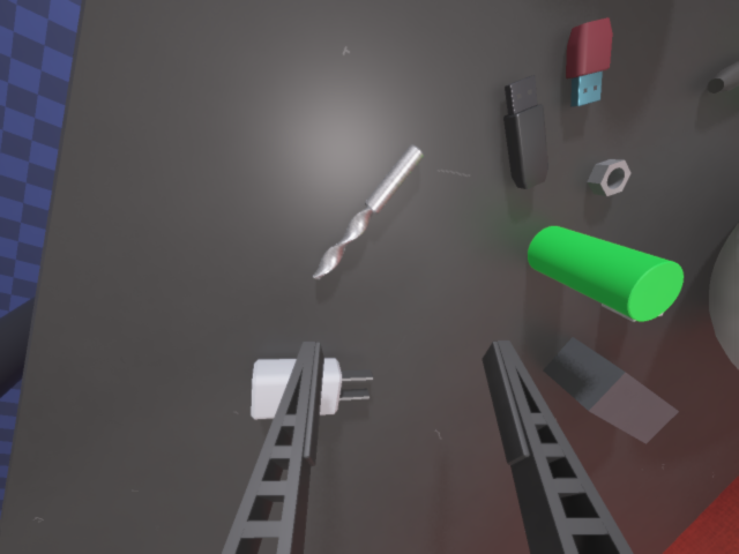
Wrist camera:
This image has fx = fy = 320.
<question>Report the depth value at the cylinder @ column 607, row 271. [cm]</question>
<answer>Its depth is about 13.7 centimeters.</answer>
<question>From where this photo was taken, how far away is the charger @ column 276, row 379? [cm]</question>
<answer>Around 15.2 centimeters.</answer>
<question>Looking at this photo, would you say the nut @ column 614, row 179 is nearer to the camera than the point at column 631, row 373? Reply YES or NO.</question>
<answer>YES</answer>
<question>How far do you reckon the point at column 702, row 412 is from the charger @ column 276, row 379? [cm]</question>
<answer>About 39.0 centimeters apart.</answer>
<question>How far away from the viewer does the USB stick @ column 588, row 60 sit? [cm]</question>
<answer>Roughly 13.8 centimeters from the viewpoint.</answer>
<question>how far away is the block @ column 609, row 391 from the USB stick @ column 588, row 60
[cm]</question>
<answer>Around 17.2 centimeters, point to point.</answer>
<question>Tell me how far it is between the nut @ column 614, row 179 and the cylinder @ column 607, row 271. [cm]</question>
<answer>Best guess: 6.8 centimeters.</answer>
